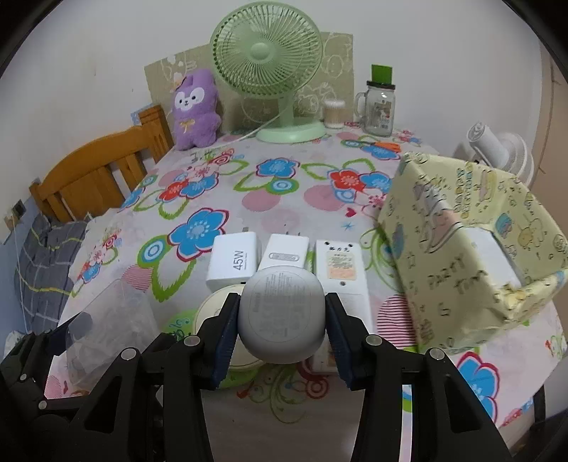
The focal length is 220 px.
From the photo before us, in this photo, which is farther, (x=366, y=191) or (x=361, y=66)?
(x=361, y=66)

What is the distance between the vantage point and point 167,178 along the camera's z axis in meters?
0.397

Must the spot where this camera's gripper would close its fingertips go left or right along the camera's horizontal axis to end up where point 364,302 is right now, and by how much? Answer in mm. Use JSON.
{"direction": "right", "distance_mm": 62}

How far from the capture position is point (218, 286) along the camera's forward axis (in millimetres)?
188

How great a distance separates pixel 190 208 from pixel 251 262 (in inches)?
6.91

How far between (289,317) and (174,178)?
1.331 feet

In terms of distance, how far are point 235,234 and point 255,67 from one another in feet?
1.046

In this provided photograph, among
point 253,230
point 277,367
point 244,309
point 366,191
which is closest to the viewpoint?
point 244,309

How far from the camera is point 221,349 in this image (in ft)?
0.251

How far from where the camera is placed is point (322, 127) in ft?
1.570

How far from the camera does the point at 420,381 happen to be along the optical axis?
2.25 inches

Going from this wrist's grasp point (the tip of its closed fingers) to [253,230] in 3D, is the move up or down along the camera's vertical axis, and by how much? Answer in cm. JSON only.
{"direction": "up", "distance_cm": 5.2}

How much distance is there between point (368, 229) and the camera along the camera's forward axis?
0.241 meters

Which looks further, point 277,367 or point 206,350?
point 277,367

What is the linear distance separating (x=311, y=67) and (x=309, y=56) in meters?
0.026

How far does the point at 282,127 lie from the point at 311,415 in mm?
535

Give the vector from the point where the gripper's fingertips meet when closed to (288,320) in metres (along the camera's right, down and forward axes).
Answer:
(0.001, -0.001, -0.031)

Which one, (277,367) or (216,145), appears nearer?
(277,367)

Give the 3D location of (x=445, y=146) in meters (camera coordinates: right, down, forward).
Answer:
(0.609, -0.360, 0.589)

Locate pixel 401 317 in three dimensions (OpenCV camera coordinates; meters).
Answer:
(0.104, 0.065, 0.163)

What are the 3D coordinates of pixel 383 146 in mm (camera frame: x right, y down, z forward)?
(222, -213, 412)

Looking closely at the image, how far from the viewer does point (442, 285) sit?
0.115 m

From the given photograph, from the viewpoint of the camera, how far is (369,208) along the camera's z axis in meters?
0.267

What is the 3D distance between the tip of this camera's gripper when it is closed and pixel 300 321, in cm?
3.2

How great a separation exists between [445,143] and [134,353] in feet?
3.060

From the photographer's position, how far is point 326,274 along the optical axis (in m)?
0.178

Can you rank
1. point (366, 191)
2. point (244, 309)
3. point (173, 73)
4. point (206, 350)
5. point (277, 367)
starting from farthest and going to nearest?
point (173, 73)
point (366, 191)
point (277, 367)
point (244, 309)
point (206, 350)
